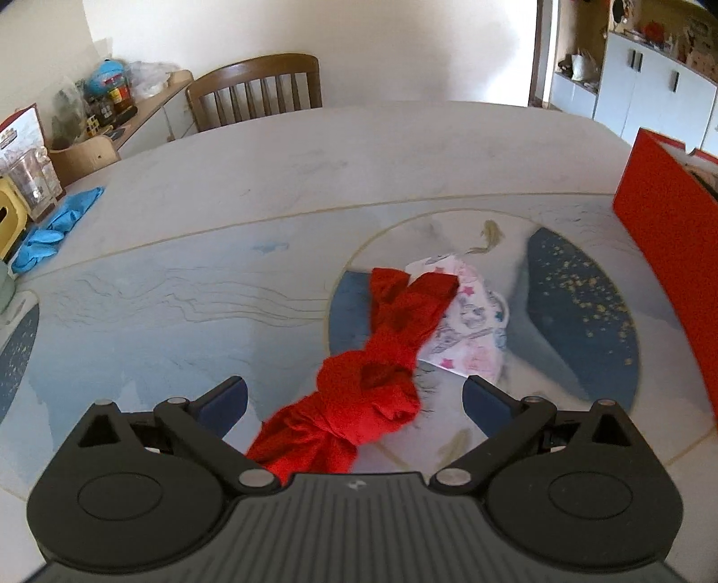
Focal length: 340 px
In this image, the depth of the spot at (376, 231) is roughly 0.30 m.
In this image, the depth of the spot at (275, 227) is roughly 0.31 m.
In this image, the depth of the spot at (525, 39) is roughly 0.88 m.
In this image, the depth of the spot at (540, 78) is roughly 2.24 m.
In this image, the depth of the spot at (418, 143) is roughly 0.40 m.
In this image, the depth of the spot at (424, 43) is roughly 0.93 m.
